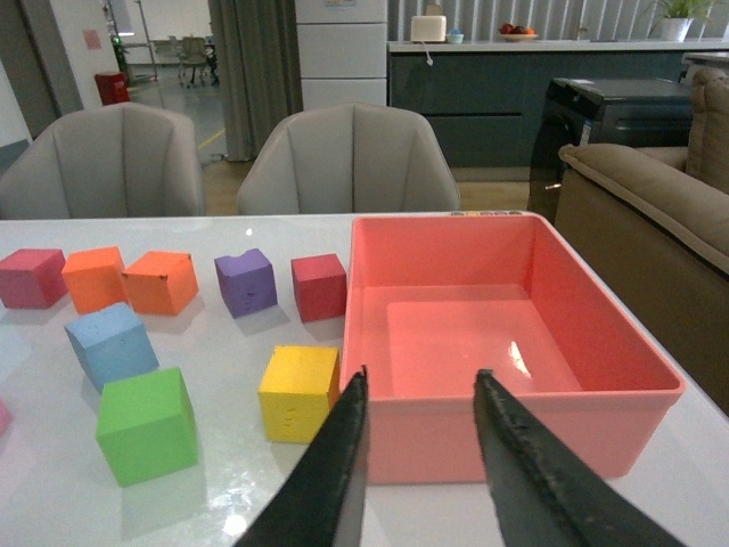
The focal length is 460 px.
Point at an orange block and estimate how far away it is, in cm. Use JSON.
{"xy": [161, 282], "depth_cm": 55.7}
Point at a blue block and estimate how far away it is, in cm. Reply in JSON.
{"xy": [109, 341], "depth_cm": 44.3}
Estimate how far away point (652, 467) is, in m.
0.39
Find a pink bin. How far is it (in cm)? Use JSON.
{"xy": [453, 296], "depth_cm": 60.9}
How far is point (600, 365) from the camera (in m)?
0.42
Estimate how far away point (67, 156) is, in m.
1.03
